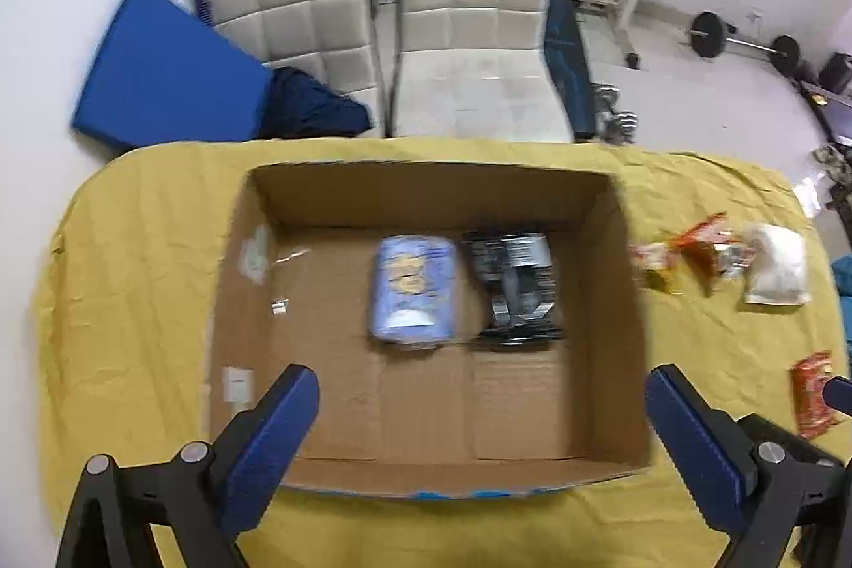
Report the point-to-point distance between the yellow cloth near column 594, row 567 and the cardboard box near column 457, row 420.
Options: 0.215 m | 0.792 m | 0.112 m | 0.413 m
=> 0.215 m
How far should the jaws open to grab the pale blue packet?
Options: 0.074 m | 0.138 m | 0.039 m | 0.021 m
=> 0.074 m
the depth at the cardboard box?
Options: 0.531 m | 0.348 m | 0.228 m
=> 0.348 m
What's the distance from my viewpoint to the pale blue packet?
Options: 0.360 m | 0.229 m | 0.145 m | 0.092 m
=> 0.360 m
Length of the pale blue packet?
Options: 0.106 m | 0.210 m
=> 0.106 m
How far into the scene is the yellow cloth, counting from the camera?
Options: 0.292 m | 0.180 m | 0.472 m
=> 0.292 m
